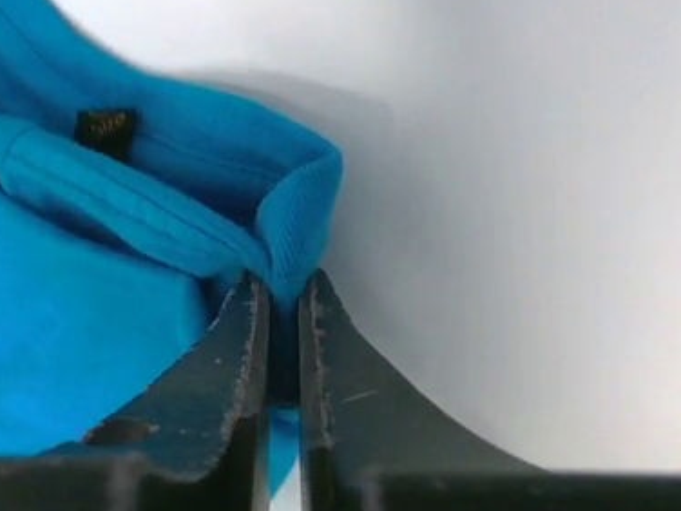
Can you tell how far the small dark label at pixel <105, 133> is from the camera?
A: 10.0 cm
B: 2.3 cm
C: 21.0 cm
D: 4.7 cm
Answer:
C: 21.0 cm
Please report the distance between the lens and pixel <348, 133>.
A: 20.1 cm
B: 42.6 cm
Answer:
A: 20.1 cm
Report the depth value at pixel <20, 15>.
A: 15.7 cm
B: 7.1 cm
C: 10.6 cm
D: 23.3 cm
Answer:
D: 23.3 cm
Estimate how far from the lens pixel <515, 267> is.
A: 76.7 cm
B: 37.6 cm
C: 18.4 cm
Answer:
C: 18.4 cm
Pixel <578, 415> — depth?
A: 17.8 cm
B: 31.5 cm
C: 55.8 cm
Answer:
A: 17.8 cm
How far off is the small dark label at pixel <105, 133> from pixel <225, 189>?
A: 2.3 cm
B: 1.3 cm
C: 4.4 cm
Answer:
C: 4.4 cm
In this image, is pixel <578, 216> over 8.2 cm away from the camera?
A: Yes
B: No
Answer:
A: Yes
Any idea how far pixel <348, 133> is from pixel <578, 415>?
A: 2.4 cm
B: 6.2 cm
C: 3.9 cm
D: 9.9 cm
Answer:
D: 9.9 cm
